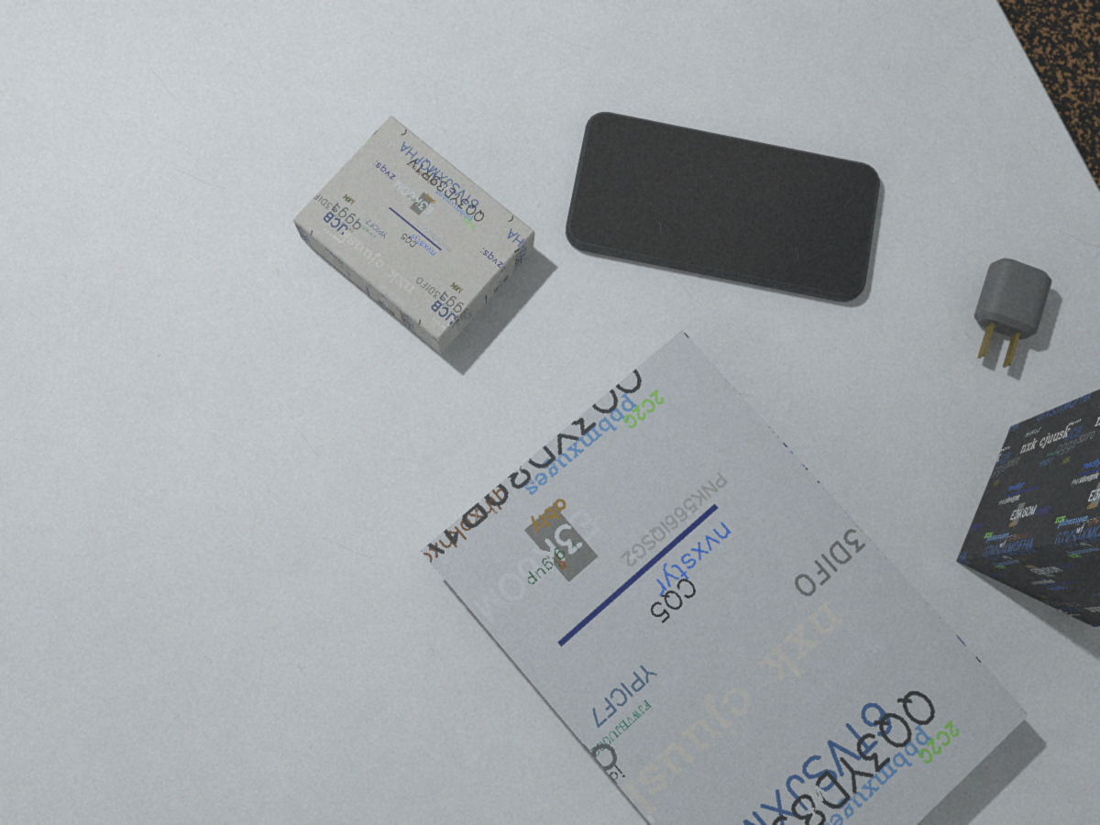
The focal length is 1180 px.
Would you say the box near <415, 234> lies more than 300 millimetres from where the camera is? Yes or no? yes
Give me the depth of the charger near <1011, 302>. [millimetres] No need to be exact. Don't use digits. five hundred fifty-eight millimetres
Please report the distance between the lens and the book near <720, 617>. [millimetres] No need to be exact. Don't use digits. five hundred eighteen millimetres
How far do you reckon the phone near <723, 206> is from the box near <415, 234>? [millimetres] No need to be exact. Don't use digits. one hundred fifty millimetres
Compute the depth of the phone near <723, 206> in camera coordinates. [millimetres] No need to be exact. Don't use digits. five hundred seventy-two millimetres
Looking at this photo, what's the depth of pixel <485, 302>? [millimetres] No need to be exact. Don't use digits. five hundred sixty-three millimetres
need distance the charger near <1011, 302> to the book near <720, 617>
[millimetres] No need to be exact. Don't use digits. two hundred five millimetres
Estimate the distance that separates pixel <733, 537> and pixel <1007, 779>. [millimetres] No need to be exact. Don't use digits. one hundred sixty-seven millimetres
